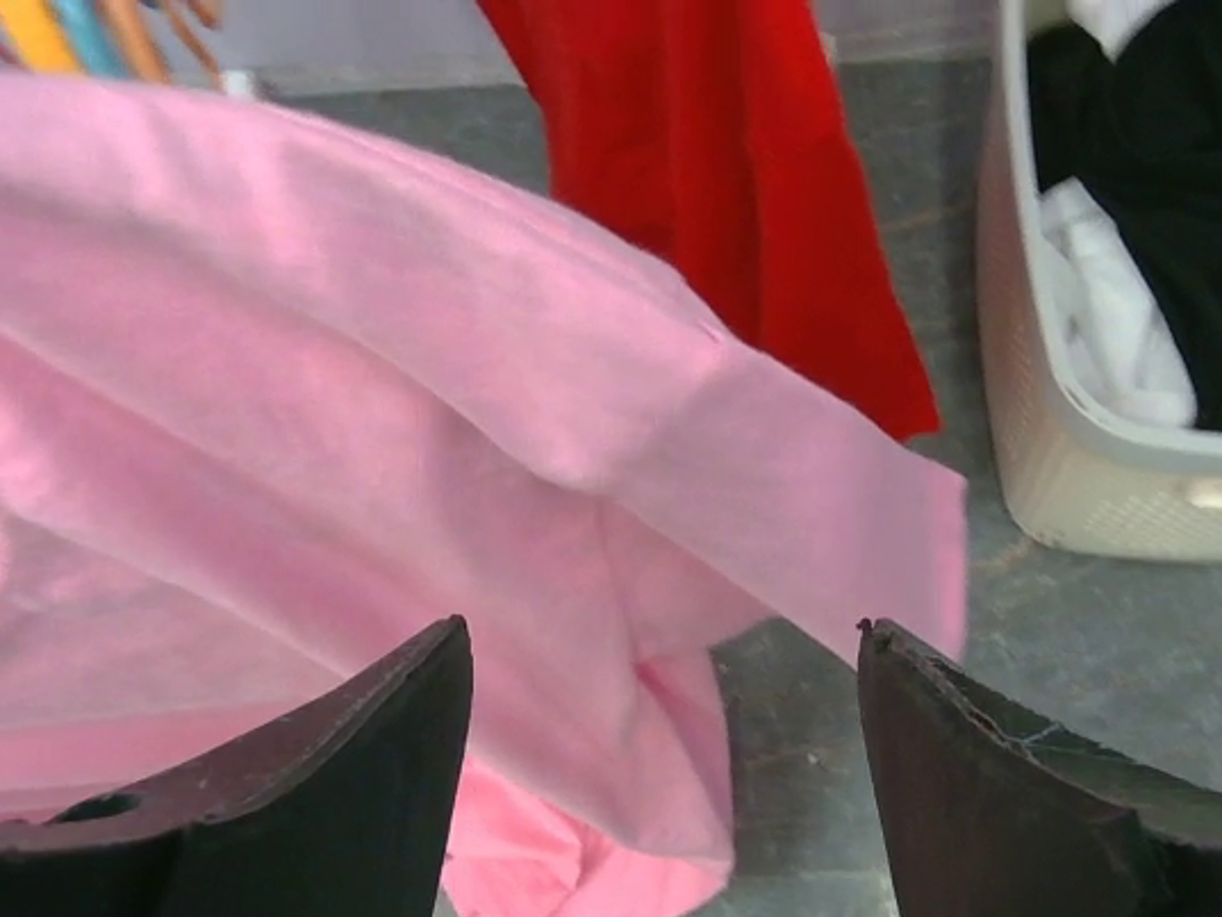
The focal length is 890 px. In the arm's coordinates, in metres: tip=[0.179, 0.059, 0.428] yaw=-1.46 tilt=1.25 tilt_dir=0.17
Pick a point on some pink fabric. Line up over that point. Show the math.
Pink fabric: at (301, 392)
Where the gripper would land: (799, 814)
Error right in the picture ≈ -0.060 m
Error up in the picture ≈ 0.043 m
Picture right, in the arm's axes = (cos(yaw), sin(yaw)) = (cos(-1.46), sin(-1.46)) = (0.111, -0.994)
Picture up, in the arm's axes = (-sin(yaw), cos(yaw)) = (0.994, 0.111)
Move = error right · picture right + error up · picture up = -0.060 · (0.111, -0.994) + 0.043 · (0.994, 0.111) = (0.036, 0.064) m
New position = tip + move = (0.179, 0.059) + (0.036, 0.064) = (0.215, 0.123) m
Distance to move = √(0.036² + 0.064²) = 0.073 m
Lined up before moving (within 0.02 m)? 0.073 ≥ 0.02, so no
